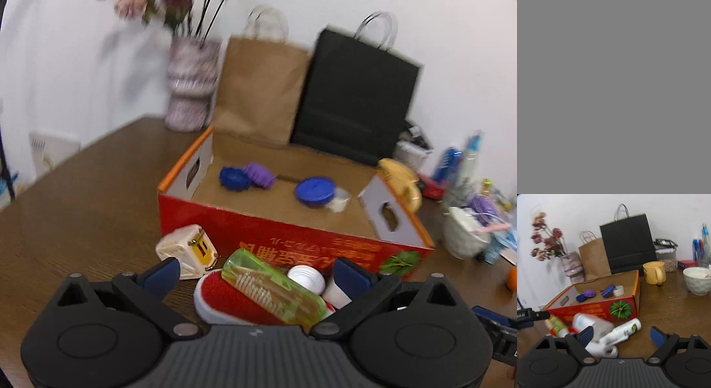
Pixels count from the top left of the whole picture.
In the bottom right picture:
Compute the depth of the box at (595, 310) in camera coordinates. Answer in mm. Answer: 292
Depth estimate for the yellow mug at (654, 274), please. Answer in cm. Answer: 41.6
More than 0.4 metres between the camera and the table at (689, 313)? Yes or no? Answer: No
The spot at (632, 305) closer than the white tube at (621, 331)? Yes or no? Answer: No
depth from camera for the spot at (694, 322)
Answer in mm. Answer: 201
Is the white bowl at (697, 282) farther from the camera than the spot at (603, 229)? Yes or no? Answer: No
